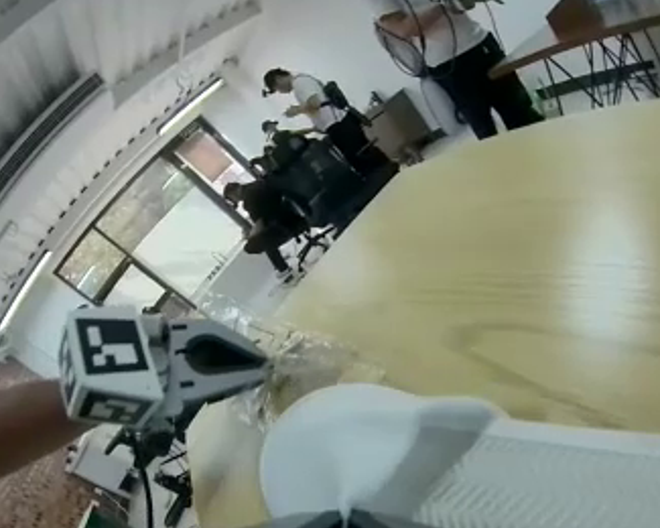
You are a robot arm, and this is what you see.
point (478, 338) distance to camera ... 7in
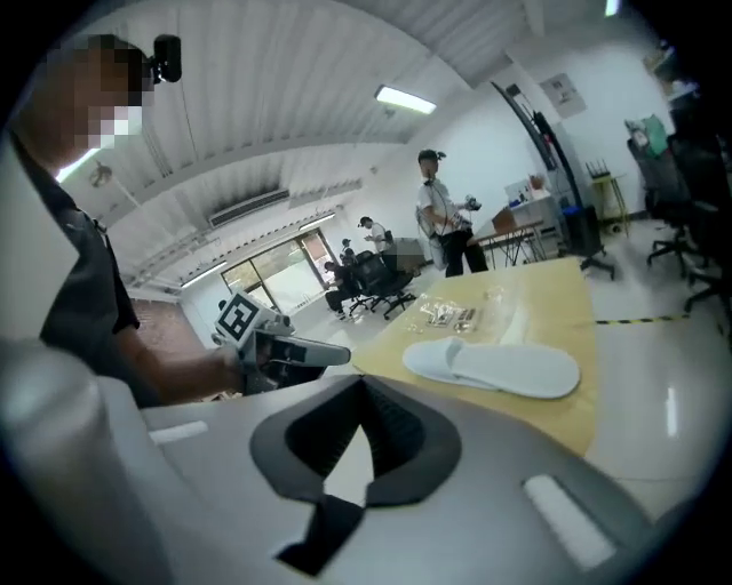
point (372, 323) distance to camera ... 110in
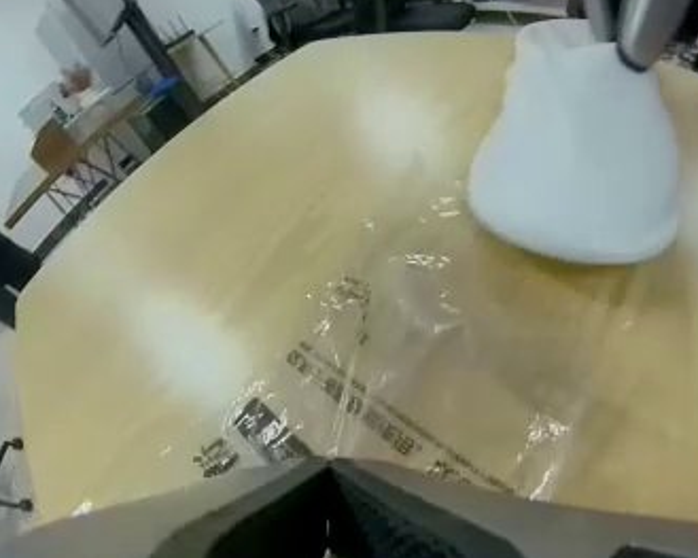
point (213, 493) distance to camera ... 3in
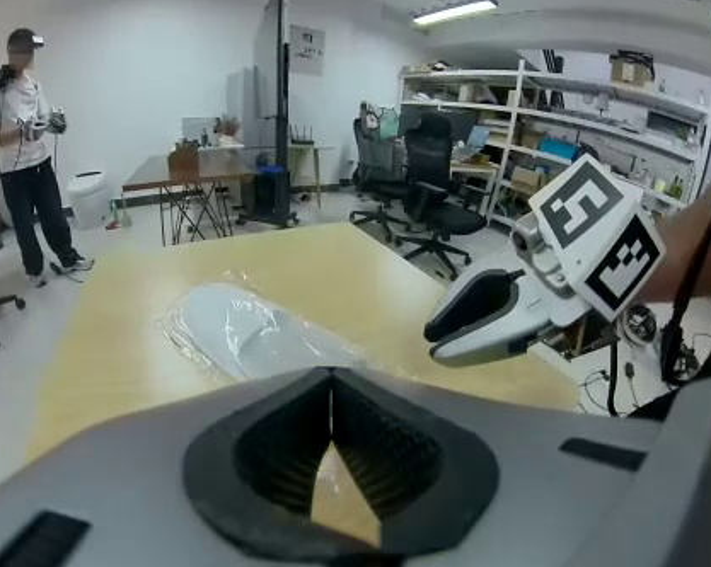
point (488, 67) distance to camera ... 136in
